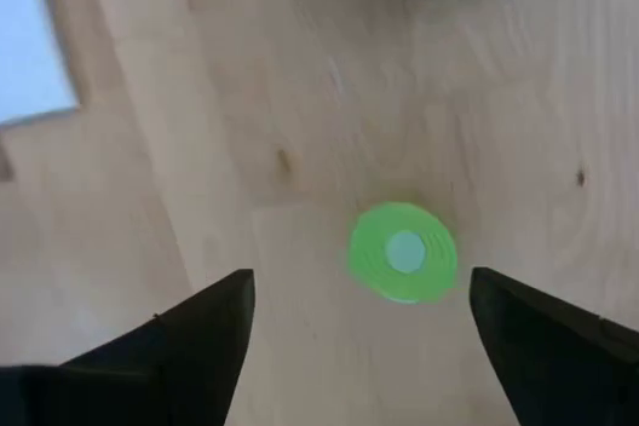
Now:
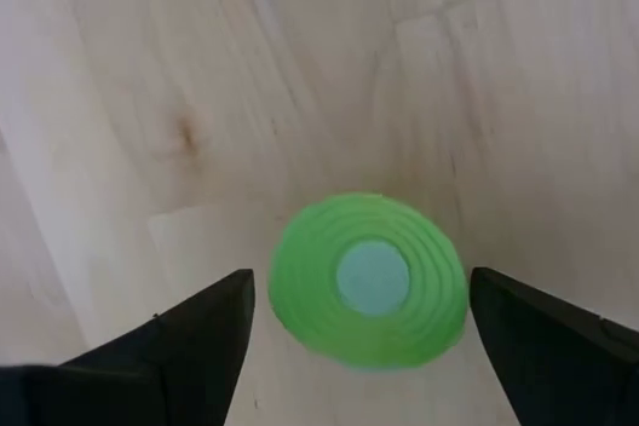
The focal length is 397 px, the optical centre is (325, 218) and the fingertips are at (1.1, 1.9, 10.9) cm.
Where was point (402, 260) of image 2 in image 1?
[421, 243]
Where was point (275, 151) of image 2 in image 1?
[342, 173]
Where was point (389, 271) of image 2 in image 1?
[414, 248]
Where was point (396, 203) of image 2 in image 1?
[419, 210]
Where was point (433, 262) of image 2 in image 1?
[439, 244]
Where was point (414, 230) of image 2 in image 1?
[429, 227]
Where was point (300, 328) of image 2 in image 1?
[364, 278]
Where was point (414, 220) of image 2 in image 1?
[430, 219]
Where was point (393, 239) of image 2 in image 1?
[417, 231]
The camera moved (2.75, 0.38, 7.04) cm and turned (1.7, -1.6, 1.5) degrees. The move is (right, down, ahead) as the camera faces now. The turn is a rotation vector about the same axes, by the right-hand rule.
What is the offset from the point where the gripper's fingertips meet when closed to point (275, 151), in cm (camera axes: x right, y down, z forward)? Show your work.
Match in image 1: (342, 173)
Lens distortion: small
Corrected for the turn = (342, 173) rotated by (-1.7, 1.6, -1.5) degrees = (352, 184)
Shift in x = 352 - 275 = 77 px
Pixels from centre = 352 - 325 = 27 px
Depth = (focal length · move right - pixels from centre · move ahead) / shift = (397 · 2.75 - 27 · 7.04) / 77 = (1091.75 - 190.08) / 77 = 901.67 / 77 = 11.7 cm
Right of the camera = (x - centre x) · depth / focal length = (275 - 325) · 11.7 / 397 = -1.5 cm
Down from the camera = (y - centre y) · depth / focal length = (151 - 218) · 11.7 / 397 = -2.0 cm
From the fingertips = (right, down, depth) - fingertips = (-1.5, -2.0, 11.7) - (1.1, 1.9, 10.9) = (-2.6, -3.9, 0.8) cm
Between the fingers? no
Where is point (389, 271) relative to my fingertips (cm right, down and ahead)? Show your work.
Match in image 1: (414, 248)
Lens distortion: small
Corrected for the turn = (414, 248) rotated by (-1.7, 1.6, -1.5) degrees = (427, 258)
Shift in x = 427 - 389 = 38 px
Pixels from centre = 427 - 325 = 102 px
Depth = (focal length · move right - pixels from centre · move ahead) / shift = (397 · 2.75 - 102 · 7.04) / 38 = (1091.75 - 718.08) / 38 = 373.67 / 38 = 9.8 cm
Right of the camera = (x - centre x) · depth / focal length = (389 - 325) · 9.8 / 397 = 1.6 cm
Down from the camera = (y - centre y) · depth / focal length = (271 - 218) · 9.8 / 397 = 1.3 cm
From the fingertips = (right, down, depth) - fingertips = (1.6, 1.3, 9.8) - (1.1, 1.9, 10.9) = (0.5, -0.6, -1.1) cm
Between the fingers? yes
